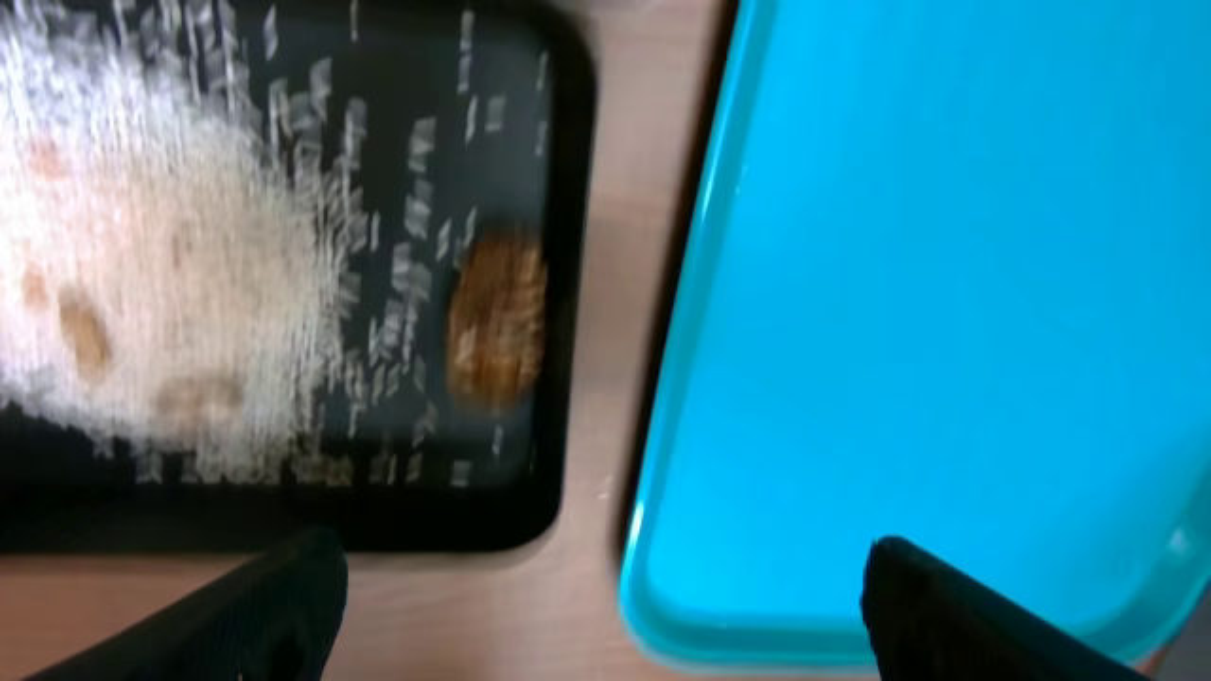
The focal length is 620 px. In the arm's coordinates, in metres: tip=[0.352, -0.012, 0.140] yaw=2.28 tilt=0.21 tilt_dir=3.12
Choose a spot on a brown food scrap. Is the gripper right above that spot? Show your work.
Brown food scrap: pixel (494, 324)
Spot straight below the gripper: (552, 325)
Error right in the picture ~ -0.020 m
Error up in the picture ~ 0.004 m
Picture right, in the arm's axes = (cos(yaw), sin(yaw)) = (cos(2.28), sin(2.28)) = (-0.651, 0.759)
Picture up, in the arm's axes = (-sin(yaw), cos(yaw)) = (-0.759, -0.651)
Move = error right * picture right + error up * picture up = -0.020 * (-0.651, 0.759) + 0.004 * (-0.759, -0.651) = (0.010, -0.018) m
Target = tip + move = (0.352, -0.012) + (0.010, -0.018) = (0.362, -0.030) m
Length of the move = sqrt(0.010**2 + (-0.018)**2) = 0.021 m
Lined up (within 0.02 m)? 0.021 >= 0.02, so no
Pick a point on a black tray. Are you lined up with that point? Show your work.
Black tray: pixel (468, 500)
Spot straight below the gripper: (552, 325)
Error right in the picture ~ -0.034 m
Error up in the picture ~ -0.074 m
Picture right, in the arm's axes = (cos(yaw), sin(yaw)) = (cos(2.28), sin(2.28)) = (-0.651, 0.759)
Picture up, in the arm's axes = (-sin(yaw), cos(yaw)) = (-0.759, -0.651)
Move = error right * picture right + error up * picture up = -0.034 * (-0.651, 0.759) + (-0.074) * (-0.759, -0.651) = (0.078, 0.022) m
Target = tip + move = (0.352, -0.012) + (0.078, 0.022) = (0.430, 0.010) m
Length of the move = sqrt(0.078**2 + 0.022**2) = 0.081 m
Lined up (within 0.02 m)? 0.081 >= 0.02, so no
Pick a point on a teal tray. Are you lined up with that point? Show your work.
Teal tray: pixel (935, 384)
Spot straight below the gripper: (552, 325)
Error right in the picture ~ 0.165 m
Error up in the picture ~ -0.034 m
Picture right, in the arm's axes = (cos(yaw), sin(yaw)) = (cos(2.28), sin(2.28)) = (-0.651, 0.759)
Picture up, in the arm's axes = (-sin(yaw), cos(yaw)) = (-0.759, -0.651)
Move = error right * picture right + error up * picture up = 0.165 * (-0.651, 0.759) + (-0.034) * (-0.759, -0.651) = (-0.082, 0.147) m
Target = tip + move = (0.352, -0.012) + (-0.082, 0.147) = (0.270, 0.135) m
Length of the move = sqrt((-0.082)**2 + 0.147**2) = 0.168 m
Lined up (within 0.02 m)? 0.168 >= 0.02, so no
